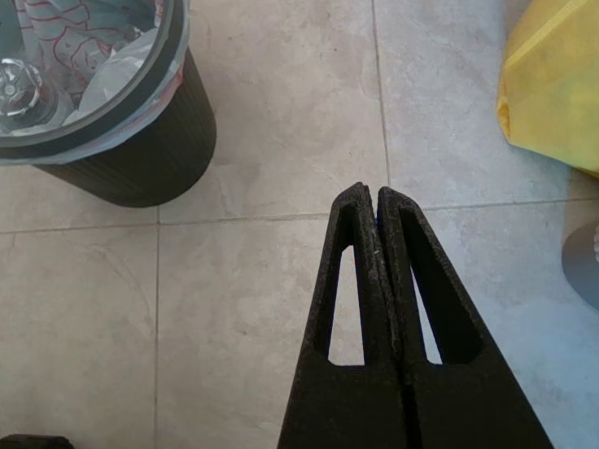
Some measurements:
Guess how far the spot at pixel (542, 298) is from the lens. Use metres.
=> 0.64
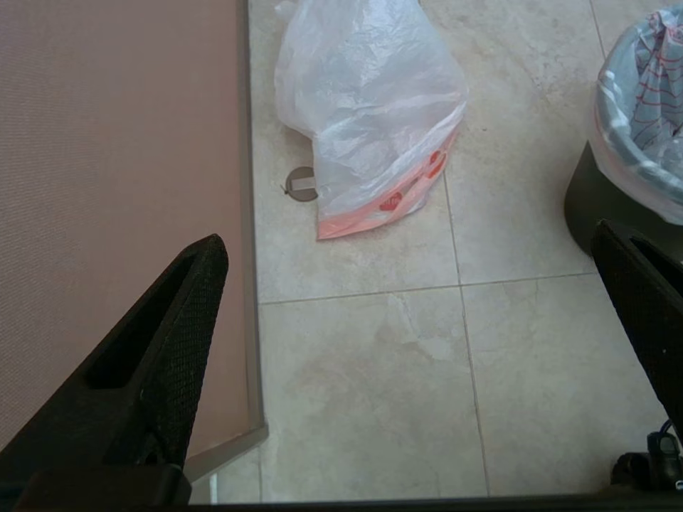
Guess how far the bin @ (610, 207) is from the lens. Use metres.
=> 0.55
